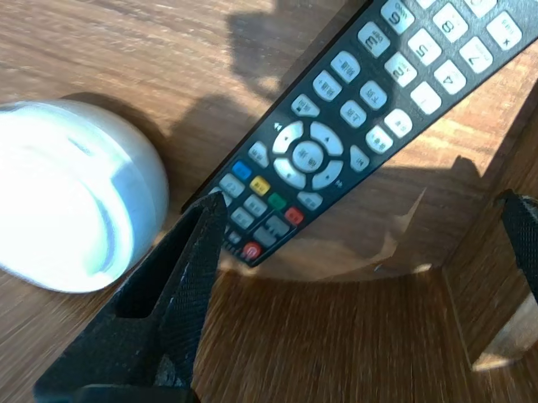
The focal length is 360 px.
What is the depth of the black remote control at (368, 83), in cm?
13.3
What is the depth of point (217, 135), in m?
0.170
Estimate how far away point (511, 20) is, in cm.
11.3
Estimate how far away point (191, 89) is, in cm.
16.1
